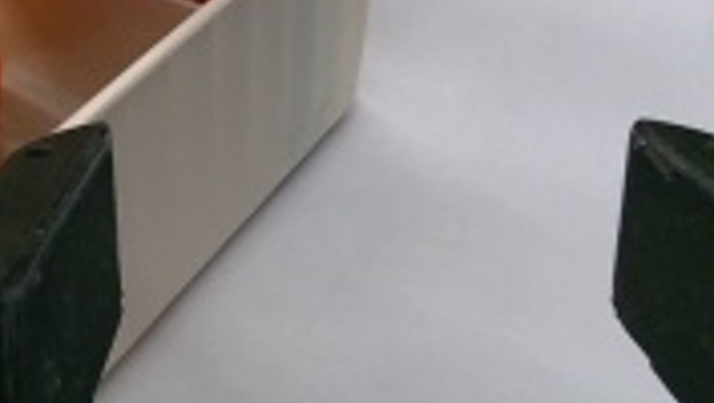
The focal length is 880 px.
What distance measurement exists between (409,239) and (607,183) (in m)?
0.07

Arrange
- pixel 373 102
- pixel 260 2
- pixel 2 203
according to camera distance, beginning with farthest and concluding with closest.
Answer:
pixel 373 102 → pixel 260 2 → pixel 2 203

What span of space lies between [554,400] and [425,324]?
3.6 cm

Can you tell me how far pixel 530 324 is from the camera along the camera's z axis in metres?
0.24

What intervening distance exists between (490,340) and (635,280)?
5.37 inches

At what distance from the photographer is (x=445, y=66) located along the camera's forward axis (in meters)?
0.30

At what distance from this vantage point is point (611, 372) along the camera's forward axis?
0.747ft

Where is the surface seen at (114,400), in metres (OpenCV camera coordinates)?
(-0.059, 0.048, 0.215)

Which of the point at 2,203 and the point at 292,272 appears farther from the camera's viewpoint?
the point at 292,272

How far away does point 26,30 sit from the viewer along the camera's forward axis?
265mm

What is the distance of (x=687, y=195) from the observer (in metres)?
0.09

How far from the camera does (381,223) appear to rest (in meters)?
0.26

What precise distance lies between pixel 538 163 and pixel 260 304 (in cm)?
9.9

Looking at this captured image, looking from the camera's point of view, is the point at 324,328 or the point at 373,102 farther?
the point at 373,102

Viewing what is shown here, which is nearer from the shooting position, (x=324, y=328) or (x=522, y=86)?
(x=324, y=328)

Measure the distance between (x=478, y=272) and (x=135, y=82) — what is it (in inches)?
4.81

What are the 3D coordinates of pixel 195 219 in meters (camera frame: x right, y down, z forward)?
(-0.039, 0.004, 0.212)

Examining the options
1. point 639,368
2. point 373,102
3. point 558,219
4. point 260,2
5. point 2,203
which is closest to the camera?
point 2,203

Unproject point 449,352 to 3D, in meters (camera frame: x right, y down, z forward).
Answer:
(0.023, 0.038, 0.229)

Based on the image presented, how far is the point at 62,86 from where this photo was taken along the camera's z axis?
27.2 cm

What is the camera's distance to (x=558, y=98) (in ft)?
0.97

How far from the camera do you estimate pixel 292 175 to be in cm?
26.7

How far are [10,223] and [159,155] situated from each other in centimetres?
10.4
